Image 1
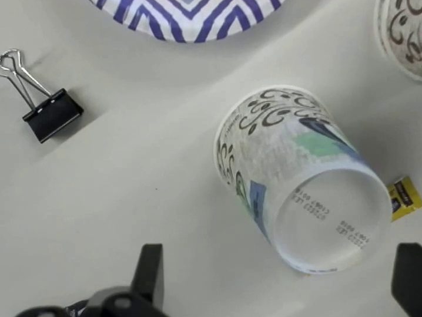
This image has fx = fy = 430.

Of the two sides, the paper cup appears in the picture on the right.
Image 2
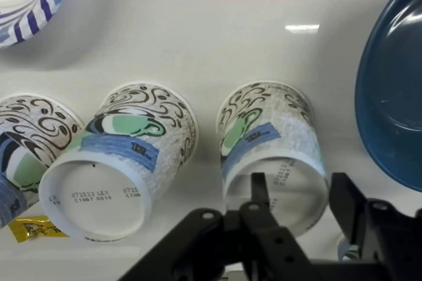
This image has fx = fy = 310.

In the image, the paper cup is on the left.
